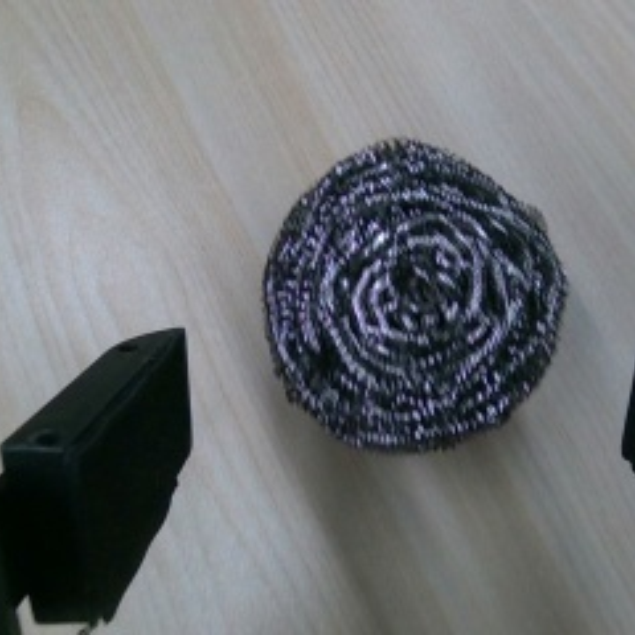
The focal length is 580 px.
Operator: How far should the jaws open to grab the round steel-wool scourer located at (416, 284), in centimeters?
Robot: roughly 5.5 centimeters
